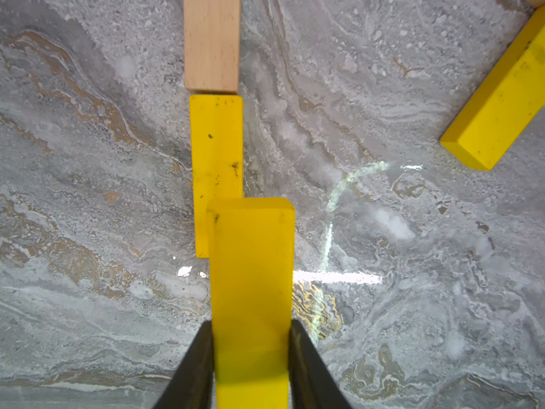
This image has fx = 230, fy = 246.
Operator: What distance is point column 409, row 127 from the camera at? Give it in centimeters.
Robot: I'd estimate 15.4 cm.
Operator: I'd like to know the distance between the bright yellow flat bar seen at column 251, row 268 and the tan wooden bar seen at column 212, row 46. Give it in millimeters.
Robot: It's about 109 mm.
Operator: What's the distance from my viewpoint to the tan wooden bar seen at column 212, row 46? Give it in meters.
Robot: I'd say 0.118 m.
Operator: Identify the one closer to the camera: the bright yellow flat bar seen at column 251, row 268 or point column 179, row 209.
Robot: The nearer one is the bright yellow flat bar seen at column 251, row 268.
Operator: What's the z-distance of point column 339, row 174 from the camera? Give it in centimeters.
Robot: Somewhere near 15.5 cm.
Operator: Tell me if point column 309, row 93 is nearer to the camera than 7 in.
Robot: yes
